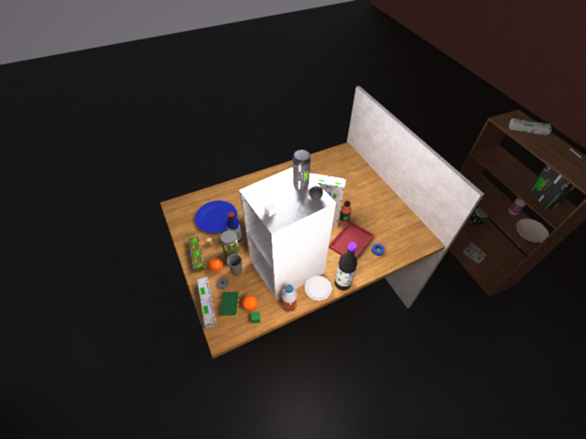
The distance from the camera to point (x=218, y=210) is 1.8 metres.
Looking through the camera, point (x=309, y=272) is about 1.5 metres away.
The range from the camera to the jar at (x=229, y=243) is 1.5 metres.
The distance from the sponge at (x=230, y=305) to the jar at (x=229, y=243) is 0.3 metres.
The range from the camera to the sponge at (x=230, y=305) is 1.4 metres.
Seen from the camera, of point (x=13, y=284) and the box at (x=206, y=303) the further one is point (x=13, y=284).
